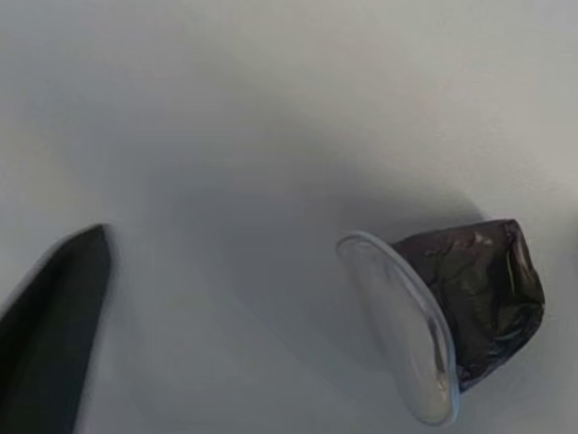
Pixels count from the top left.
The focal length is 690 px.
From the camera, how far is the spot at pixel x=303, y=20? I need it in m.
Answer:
0.136 meters
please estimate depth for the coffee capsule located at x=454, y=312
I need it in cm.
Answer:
10.9 centimeters
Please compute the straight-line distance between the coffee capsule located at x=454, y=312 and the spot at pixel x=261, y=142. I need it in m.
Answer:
0.052 meters
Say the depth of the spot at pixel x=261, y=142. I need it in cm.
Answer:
13.7 centimeters
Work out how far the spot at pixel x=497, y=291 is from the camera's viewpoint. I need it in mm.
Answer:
110 millimeters
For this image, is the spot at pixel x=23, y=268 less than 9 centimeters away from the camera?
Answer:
no
